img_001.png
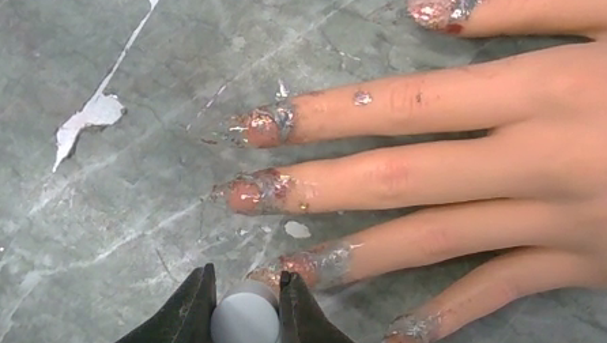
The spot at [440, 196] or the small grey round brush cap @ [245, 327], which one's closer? I'd say the small grey round brush cap @ [245, 327].
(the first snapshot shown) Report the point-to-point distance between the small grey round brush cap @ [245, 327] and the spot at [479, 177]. About 7.6 centimetres apart.
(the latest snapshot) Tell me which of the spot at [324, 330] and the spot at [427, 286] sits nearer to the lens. The nearer one is the spot at [324, 330].
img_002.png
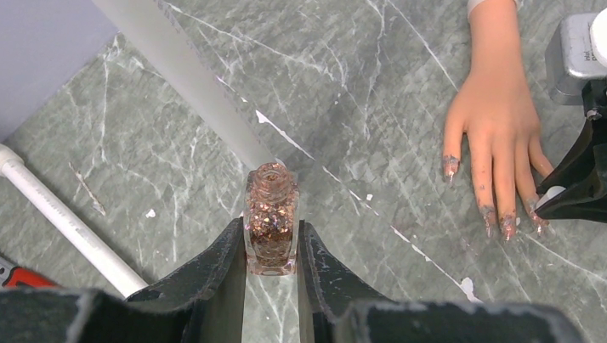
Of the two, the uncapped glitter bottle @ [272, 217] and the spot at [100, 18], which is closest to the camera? The uncapped glitter bottle @ [272, 217] sits closer.
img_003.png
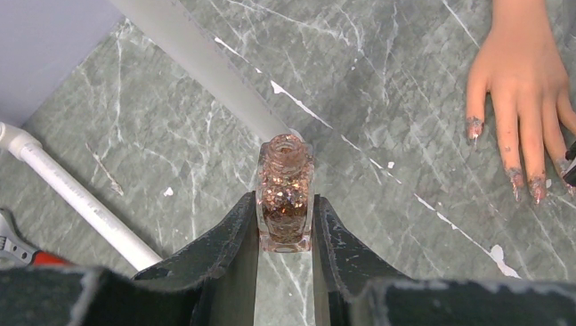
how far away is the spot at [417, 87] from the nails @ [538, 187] My estimate is 15.2 centimetres.
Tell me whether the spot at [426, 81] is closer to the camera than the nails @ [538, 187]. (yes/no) no
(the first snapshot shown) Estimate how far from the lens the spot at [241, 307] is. I'd say 13.6 centimetres.
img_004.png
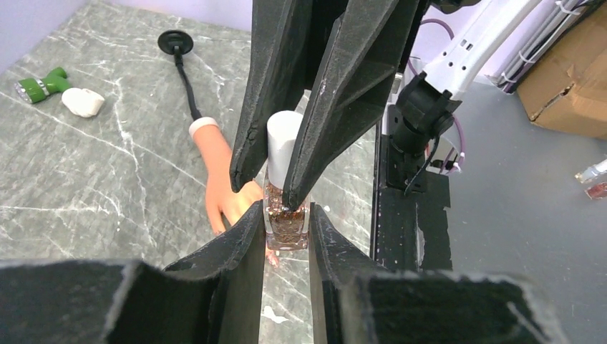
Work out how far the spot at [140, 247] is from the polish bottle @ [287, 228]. Close to 36.7 centimetres.
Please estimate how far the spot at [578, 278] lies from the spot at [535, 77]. Roughly 42.6 centimetres.
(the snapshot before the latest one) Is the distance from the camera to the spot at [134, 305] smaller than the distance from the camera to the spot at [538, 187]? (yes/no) yes
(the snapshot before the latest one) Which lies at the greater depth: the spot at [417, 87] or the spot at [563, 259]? The spot at [417, 87], it's more distant.
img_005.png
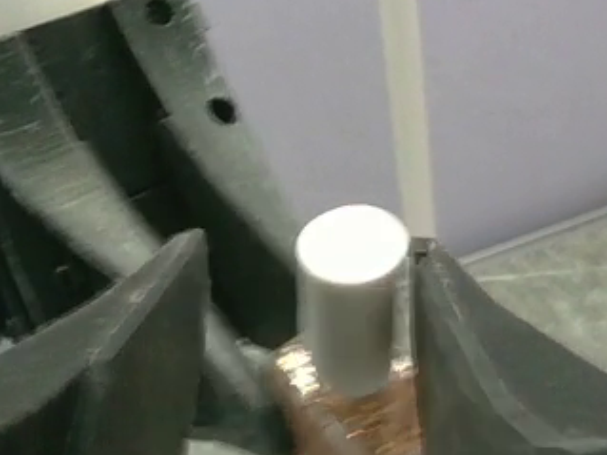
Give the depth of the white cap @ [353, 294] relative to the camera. The camera is 12.4 centimetres from the white cap @ [353, 294].
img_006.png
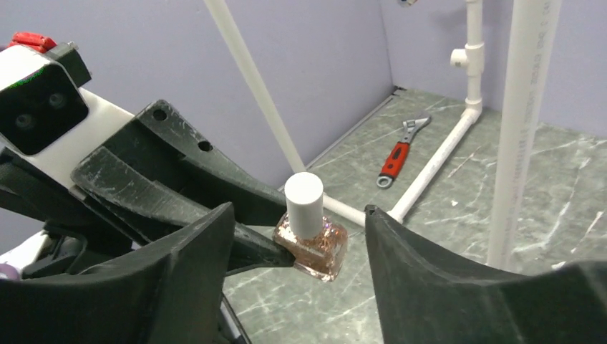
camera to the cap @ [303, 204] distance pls 12.7 centimetres from the camera.
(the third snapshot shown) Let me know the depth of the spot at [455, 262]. It's about 34.5 centimetres away.
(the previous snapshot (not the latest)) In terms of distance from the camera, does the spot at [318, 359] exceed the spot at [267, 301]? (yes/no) no
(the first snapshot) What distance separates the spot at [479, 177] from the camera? 16.4 centimetres or so.
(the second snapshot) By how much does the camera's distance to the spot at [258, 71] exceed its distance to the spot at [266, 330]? by 11.0 centimetres
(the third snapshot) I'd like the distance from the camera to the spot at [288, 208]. Depth: 14.4 centimetres.
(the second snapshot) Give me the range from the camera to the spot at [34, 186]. 45.2 centimetres from the camera.
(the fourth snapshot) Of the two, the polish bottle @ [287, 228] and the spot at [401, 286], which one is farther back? It would be the polish bottle @ [287, 228].
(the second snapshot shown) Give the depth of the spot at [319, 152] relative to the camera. 42.2 centimetres.
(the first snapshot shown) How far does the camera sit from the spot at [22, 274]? 20.8 centimetres from the camera.
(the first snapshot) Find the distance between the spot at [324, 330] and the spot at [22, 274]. Roughly 15.2 centimetres.
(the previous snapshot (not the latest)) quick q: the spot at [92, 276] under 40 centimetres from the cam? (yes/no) yes
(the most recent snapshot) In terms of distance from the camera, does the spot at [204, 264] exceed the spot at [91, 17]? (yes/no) no
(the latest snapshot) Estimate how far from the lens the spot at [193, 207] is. 15.9 centimetres, roughly.
